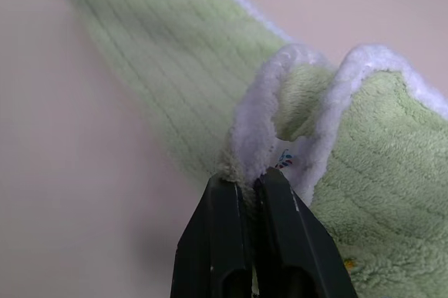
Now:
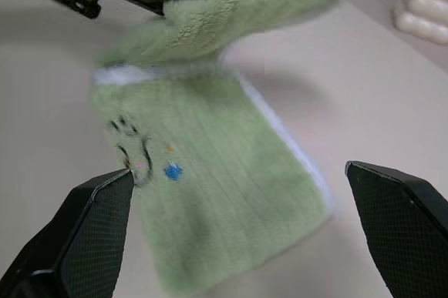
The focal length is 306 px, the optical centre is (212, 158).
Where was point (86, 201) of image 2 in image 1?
on the gripper
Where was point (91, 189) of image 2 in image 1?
on the gripper
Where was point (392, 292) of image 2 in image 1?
on the gripper
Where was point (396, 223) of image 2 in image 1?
on the gripper
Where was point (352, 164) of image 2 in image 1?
on the gripper
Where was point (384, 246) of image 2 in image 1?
on the gripper
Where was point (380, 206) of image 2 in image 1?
on the gripper
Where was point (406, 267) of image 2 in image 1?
on the gripper
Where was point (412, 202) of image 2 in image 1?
on the gripper
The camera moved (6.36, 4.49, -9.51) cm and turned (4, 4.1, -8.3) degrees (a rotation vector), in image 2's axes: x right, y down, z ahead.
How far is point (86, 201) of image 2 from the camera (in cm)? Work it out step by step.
Match in image 1: it moves with the camera, so can't triangulate
Depth by eye: about 7.1 cm
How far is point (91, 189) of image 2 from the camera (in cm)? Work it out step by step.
Match in image 1: it moves with the camera, so can't triangulate
Depth by eye: about 7.5 cm
